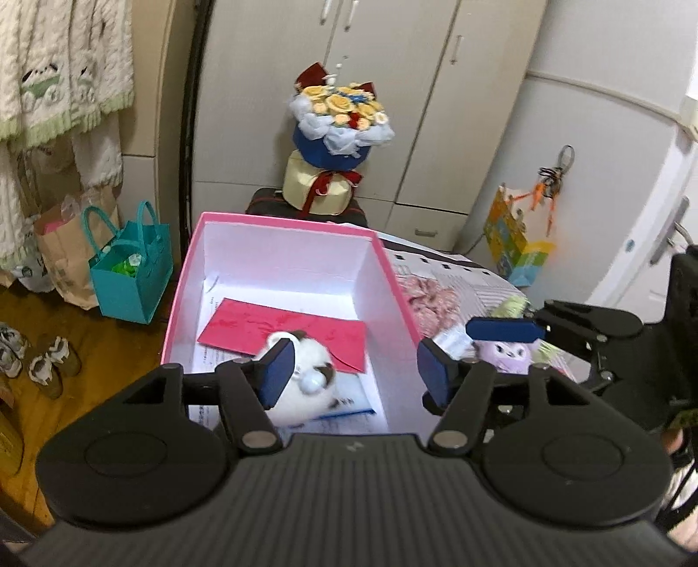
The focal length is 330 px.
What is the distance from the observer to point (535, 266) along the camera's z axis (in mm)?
873

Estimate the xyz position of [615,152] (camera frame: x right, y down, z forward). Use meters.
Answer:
(0.707, -0.312, 0.618)

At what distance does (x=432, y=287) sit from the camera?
47.7 centimetres

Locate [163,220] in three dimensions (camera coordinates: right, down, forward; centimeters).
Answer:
(-74.3, -19.2, 112.0)

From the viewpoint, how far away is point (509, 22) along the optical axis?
788 mm

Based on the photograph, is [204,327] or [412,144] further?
[412,144]

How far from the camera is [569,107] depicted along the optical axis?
781 millimetres

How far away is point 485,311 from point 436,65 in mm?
810

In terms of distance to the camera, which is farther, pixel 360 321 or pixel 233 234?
pixel 360 321

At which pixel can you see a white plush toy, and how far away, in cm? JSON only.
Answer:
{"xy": [306, 384], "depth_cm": 23.3}

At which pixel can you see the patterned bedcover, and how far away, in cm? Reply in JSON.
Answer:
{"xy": [449, 271], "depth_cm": 62.4}

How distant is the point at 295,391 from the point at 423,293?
272 millimetres

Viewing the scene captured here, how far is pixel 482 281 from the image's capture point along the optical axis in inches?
24.35

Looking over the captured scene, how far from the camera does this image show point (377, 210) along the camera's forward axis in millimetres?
1188

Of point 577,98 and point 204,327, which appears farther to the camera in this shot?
point 577,98

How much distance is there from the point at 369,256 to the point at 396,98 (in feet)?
2.493

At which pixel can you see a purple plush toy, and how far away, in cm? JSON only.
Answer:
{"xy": [506, 356], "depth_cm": 39.9}

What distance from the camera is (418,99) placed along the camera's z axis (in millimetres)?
944

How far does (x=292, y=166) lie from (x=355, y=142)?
217 mm

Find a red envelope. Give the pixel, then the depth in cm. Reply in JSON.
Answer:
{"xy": [244, 327], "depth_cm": 35.6}

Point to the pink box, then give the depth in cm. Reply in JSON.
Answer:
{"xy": [372, 284], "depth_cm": 38.5}

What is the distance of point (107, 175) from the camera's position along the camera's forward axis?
33.99 inches

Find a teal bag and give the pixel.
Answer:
(131,271)
